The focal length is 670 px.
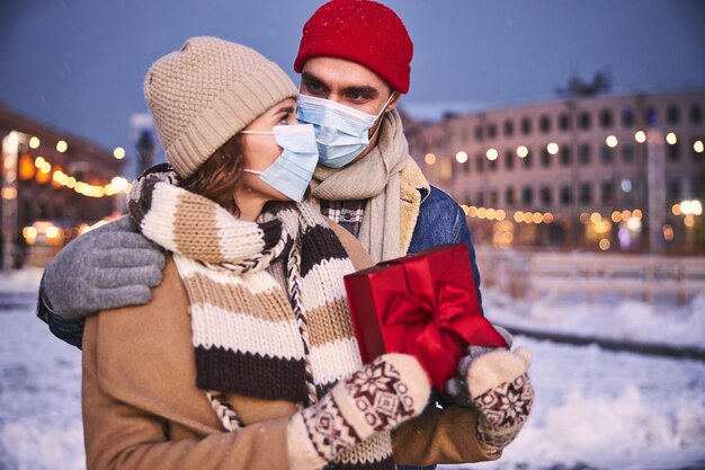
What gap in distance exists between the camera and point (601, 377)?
28.1 feet

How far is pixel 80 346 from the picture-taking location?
206 cm

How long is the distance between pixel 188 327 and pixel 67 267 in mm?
370

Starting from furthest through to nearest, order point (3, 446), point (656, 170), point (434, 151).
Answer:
1. point (434, 151)
2. point (656, 170)
3. point (3, 446)

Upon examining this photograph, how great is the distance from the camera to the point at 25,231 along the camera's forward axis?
35.5 meters

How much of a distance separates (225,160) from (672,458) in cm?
495

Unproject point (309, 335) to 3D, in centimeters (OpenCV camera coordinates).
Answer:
(-13, 29, 195)

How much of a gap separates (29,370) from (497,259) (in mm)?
13881

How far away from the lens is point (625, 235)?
52375 millimetres

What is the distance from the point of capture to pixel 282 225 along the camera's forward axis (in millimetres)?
1991

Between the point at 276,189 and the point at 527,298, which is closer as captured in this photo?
the point at 276,189

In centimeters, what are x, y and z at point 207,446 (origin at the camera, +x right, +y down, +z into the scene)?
(-36, 52, 165)

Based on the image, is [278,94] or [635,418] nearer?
[278,94]

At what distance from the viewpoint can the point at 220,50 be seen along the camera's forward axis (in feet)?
6.61

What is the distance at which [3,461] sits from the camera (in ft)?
16.7

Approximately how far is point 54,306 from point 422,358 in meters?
1.01

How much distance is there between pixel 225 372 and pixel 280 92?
865 millimetres

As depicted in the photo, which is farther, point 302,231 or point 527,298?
point 527,298

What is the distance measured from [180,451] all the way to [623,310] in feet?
45.0

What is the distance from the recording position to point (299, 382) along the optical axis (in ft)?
6.01

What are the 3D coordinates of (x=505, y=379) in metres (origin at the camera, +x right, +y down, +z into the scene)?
(0.37, 0.35, 1.64)

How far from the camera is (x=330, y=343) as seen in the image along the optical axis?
194cm

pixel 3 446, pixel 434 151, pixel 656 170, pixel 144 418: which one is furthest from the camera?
pixel 434 151
